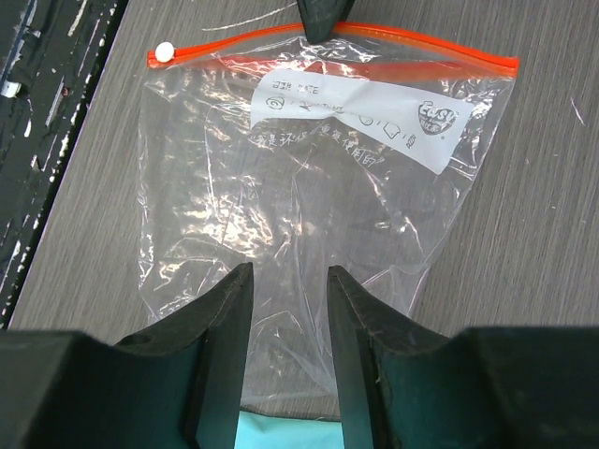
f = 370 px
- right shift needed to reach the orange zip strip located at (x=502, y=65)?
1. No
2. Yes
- 2.
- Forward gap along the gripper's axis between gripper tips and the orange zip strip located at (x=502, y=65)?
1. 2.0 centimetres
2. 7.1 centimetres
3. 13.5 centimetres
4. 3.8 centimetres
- 3.
